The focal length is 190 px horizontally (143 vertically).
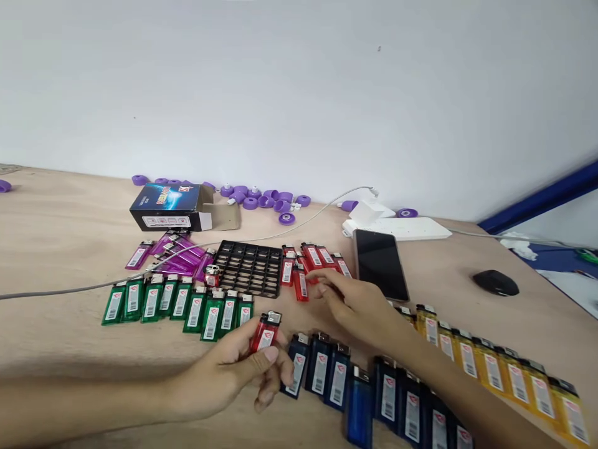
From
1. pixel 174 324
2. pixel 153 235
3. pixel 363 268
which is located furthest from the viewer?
pixel 363 268

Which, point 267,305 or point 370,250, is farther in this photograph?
point 370,250

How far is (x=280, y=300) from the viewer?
313 millimetres

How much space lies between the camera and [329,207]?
1.895ft

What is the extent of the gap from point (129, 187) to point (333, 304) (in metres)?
0.587

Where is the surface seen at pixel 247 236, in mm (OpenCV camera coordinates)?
(-107, 35, 388)

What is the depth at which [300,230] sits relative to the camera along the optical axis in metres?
0.458

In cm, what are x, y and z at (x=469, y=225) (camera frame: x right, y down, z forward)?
(44.1, 0.1, 69.6)

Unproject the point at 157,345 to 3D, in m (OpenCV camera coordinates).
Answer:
(-0.176, 0.206, 0.206)

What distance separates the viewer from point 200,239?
1.138ft

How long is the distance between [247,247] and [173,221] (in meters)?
0.162

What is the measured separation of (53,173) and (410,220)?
988 mm

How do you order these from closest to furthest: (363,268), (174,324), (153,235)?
(174,324) < (153,235) < (363,268)

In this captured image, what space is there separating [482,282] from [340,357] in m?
0.361

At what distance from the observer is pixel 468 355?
0.337 m

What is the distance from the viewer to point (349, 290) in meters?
0.262

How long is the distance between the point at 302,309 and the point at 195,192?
34.1cm

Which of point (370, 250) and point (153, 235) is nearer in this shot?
point (153, 235)

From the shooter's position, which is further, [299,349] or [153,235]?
[153,235]

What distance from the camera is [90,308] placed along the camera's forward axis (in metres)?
0.202

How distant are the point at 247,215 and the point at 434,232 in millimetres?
428

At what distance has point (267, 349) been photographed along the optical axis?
21.1 cm

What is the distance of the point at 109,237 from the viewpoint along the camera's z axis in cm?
29.2
